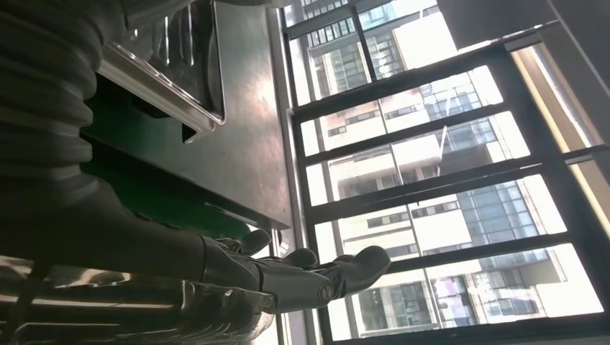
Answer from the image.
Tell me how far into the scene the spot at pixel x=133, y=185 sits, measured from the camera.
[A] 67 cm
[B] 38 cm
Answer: B
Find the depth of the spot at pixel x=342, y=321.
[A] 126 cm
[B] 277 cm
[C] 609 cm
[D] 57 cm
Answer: B
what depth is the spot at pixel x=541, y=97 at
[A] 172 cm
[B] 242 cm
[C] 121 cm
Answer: B
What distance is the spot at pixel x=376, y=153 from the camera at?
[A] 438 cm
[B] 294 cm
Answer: B
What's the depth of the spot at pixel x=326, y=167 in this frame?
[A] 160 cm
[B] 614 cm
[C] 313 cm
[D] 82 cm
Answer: C
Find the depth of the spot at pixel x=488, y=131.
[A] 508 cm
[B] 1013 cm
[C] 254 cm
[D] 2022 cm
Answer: C
